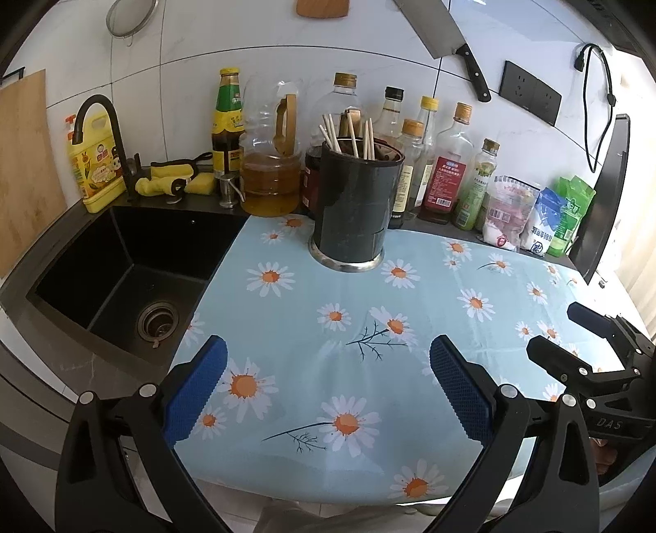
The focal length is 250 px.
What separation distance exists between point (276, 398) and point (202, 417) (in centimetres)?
7.7

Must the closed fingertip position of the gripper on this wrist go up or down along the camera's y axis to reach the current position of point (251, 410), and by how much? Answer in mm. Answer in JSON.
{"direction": "down", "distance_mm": 101}

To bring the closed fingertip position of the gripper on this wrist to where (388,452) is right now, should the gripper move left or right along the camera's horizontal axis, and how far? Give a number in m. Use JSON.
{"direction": "right", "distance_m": 0.057}

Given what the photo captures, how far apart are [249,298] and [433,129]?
0.411 m

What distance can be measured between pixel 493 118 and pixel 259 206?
505mm

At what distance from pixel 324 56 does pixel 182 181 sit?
1.281 ft

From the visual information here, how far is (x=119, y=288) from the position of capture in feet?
1.617

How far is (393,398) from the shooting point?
0.742 ft

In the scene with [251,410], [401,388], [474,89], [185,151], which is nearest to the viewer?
[251,410]

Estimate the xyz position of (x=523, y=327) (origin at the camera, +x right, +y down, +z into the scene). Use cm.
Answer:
(31.4, 9.7, 30.5)

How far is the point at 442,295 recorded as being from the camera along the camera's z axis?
342 mm

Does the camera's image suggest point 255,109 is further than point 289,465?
Yes

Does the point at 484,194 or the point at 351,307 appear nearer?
the point at 351,307

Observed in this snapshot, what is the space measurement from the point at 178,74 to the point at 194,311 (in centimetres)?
51.5

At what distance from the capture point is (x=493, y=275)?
39.0 cm

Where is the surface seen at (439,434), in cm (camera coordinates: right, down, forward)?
(11.4, 16.9, 19.5)

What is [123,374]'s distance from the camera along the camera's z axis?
19.6 centimetres

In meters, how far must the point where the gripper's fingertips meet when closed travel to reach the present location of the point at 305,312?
0.171

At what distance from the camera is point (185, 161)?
1.620ft

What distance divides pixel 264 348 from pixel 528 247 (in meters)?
0.598

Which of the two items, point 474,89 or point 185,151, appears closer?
point 474,89

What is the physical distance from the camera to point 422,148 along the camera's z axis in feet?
1.192

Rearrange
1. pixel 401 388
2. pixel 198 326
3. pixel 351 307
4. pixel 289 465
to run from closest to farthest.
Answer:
pixel 289 465, pixel 401 388, pixel 198 326, pixel 351 307

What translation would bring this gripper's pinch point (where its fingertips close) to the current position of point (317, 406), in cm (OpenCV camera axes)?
(-0.9, 9.9, 8.5)

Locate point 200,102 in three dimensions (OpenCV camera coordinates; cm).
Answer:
(-27.6, -35.8, 41.5)

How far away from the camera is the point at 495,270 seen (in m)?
0.403

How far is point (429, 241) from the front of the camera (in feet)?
1.435
